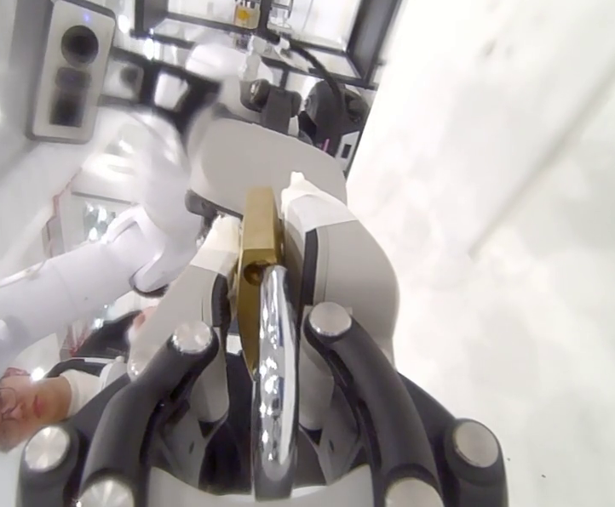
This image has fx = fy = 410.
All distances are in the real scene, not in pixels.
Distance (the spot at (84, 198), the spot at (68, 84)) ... 556.4 cm
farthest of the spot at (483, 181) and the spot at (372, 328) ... the spot at (483, 181)
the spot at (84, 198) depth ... 497.7 cm
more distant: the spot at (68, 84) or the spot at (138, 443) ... the spot at (68, 84)
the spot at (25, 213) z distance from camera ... 404.1 cm
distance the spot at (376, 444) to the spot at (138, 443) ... 3.9 cm
